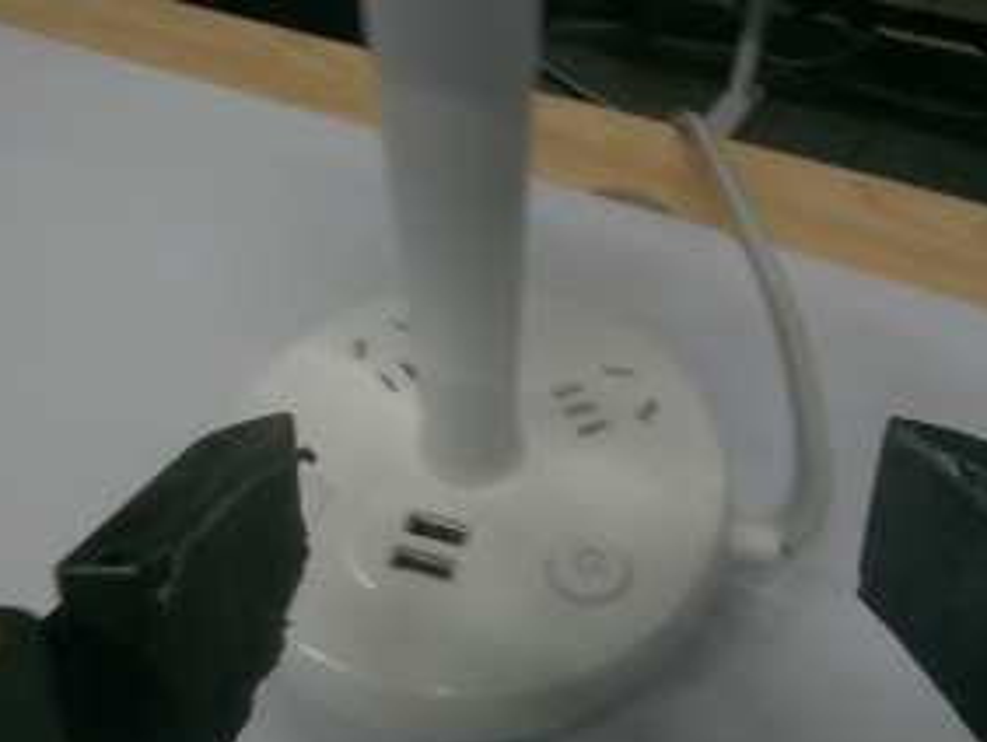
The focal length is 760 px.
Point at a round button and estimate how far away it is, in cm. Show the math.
Location: (586, 558)
Opposite edges: (551, 567), (631, 567)
Span in pixels = 631 - 551 = 80 px
Physical span ≈ 1.6 cm
Depth = focal length · physical span / span in pixels = 760 · 1.6 / 80 = 15.2 cm
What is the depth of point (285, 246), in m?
0.268
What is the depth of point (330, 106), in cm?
33.4
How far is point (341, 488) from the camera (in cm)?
16.7
